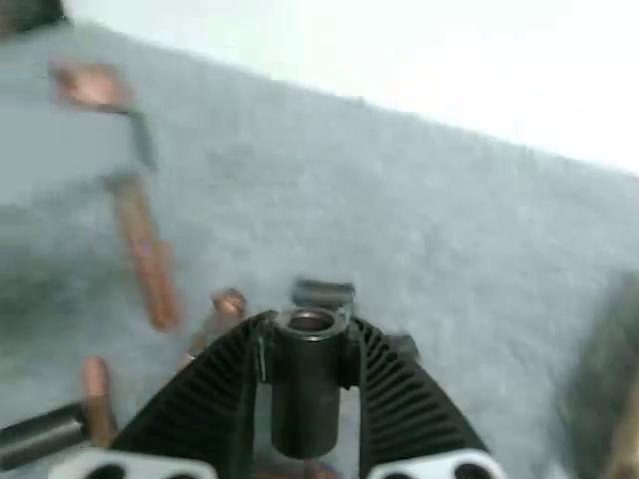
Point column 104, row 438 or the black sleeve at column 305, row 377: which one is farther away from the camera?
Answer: Point column 104, row 438 is deeper.
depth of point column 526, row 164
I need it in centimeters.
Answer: Somewhere near 38.7 centimeters.
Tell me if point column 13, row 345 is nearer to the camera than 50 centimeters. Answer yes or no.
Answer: Yes
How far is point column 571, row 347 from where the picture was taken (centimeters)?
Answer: The depth is 24.4 centimeters.
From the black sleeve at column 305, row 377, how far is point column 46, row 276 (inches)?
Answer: Somewhere around 8.7 inches.
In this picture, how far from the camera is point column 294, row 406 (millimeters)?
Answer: Point column 294, row 406 sits about 116 millimeters away.
